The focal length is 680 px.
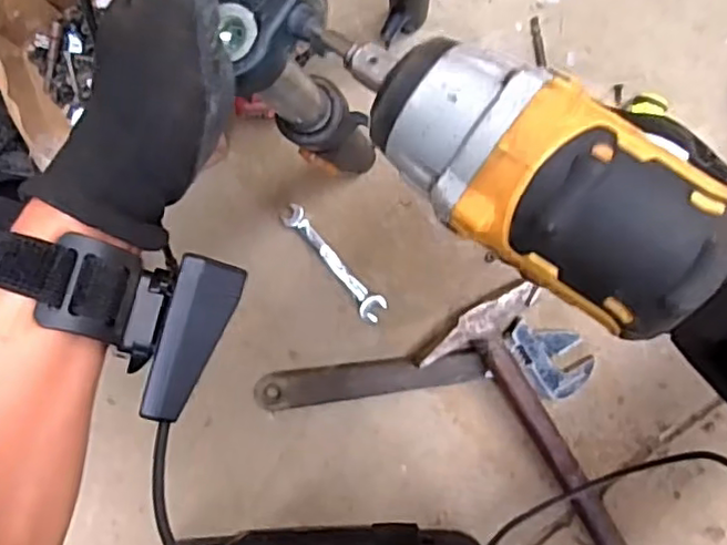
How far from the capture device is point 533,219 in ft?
0.731

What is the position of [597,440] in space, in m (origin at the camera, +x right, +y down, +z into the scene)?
(0.207, 0.149, 0.649)

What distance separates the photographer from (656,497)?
25.67 inches

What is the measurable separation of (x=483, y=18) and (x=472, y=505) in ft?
1.448

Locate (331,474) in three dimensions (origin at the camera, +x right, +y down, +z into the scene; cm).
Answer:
(-3.2, 18.7, 65.1)

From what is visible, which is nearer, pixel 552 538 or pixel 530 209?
pixel 530 209

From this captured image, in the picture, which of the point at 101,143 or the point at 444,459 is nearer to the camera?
the point at 101,143

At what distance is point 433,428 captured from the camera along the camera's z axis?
64.9cm

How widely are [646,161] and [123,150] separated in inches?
6.99

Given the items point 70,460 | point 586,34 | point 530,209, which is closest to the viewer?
point 530,209

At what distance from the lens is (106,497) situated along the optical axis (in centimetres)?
66.5

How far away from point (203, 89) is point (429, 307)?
42.3 cm

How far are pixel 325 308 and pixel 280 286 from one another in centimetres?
4.6

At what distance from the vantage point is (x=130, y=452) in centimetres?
66.2

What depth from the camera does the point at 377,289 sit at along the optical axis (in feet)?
2.077

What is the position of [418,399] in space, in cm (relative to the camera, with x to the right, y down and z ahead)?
(4.8, 11.6, 64.7)

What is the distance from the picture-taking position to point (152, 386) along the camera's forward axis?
274 mm

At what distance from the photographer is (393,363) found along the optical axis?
2.077 feet

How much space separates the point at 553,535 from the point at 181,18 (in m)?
0.576

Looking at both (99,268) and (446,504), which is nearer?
(99,268)

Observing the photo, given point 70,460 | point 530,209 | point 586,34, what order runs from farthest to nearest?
point 586,34, point 70,460, point 530,209

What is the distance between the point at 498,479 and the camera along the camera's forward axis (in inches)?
25.60

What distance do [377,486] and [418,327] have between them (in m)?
0.153
